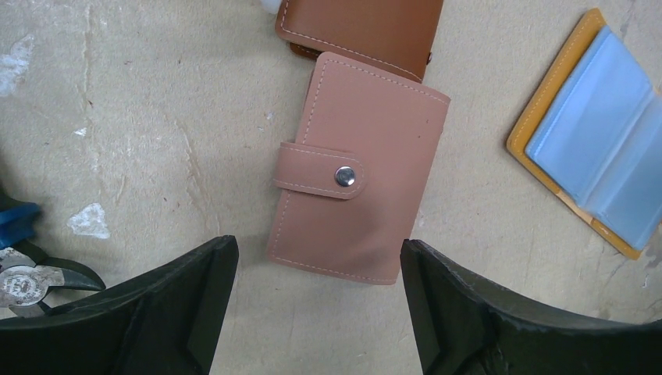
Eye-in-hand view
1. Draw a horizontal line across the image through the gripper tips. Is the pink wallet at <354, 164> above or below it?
above
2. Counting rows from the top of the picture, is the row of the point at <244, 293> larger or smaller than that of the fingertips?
larger
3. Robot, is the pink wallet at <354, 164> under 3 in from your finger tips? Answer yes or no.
yes
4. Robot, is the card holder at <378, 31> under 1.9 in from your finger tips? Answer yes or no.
no
